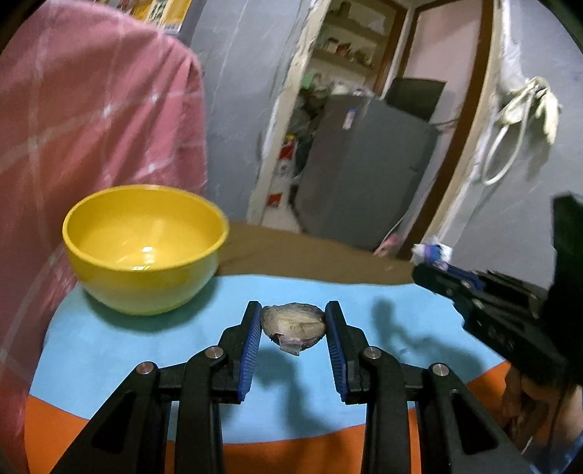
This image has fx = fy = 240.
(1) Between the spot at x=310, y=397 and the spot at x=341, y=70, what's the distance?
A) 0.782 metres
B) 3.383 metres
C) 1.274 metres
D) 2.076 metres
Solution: D) 2.076 metres
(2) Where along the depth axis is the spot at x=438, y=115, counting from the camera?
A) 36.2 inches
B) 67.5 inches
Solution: A) 36.2 inches
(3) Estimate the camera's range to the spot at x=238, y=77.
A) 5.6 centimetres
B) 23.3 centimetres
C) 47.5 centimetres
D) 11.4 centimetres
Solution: C) 47.5 centimetres
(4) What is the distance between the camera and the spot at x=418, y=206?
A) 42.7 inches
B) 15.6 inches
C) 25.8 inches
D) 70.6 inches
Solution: A) 42.7 inches
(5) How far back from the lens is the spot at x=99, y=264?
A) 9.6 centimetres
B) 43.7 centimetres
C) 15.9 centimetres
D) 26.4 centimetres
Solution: A) 9.6 centimetres
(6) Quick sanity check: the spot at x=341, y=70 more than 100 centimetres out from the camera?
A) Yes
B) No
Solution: A) Yes
